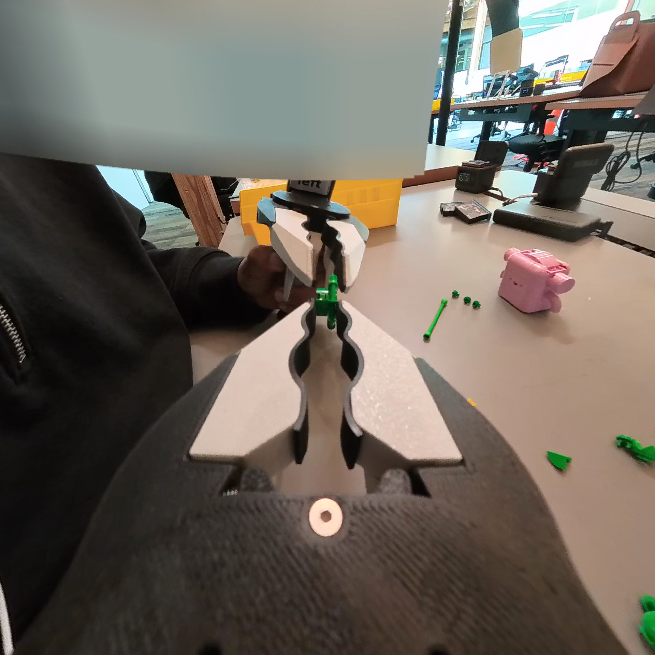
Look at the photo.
Input: the depth at the surface at (123, 375)? (in millimetres)
Output: 208
Input: the depth at the surface at (350, 240)? (in millimetres)
Output: 196
Input: the depth at the surface at (610, 318)? (in millimetres)
Output: 264
Input: the depth at the surface at (361, 481)? (in millimetres)
Output: 178
